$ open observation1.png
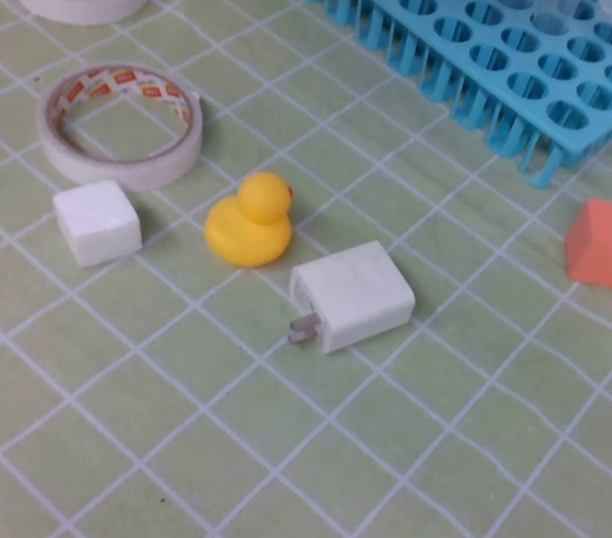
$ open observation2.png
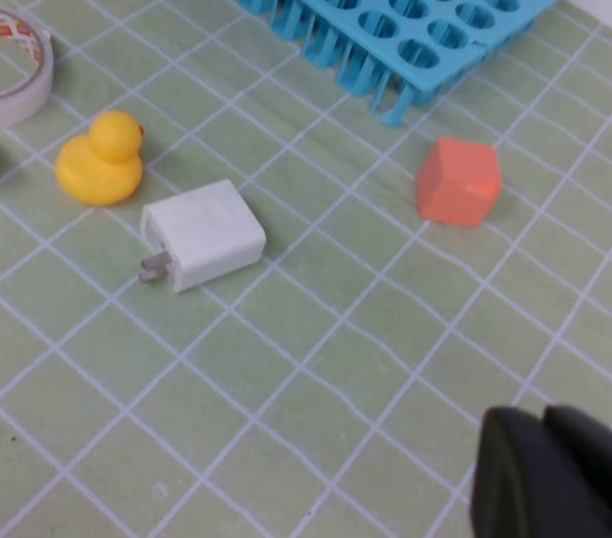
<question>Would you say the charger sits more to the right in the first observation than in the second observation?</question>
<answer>yes</answer>
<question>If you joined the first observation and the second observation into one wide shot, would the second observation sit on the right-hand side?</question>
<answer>yes</answer>
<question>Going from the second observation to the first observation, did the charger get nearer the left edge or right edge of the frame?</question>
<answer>right edge</answer>
